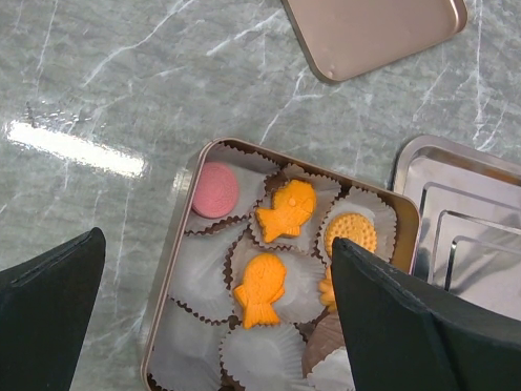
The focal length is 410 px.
The free paper cup at (267, 362) lies at roughly 33 centimeters from the camera.
Measured sideways from the fingers, the position of the free paper cup at (267, 362) is 3 centimeters to the right.
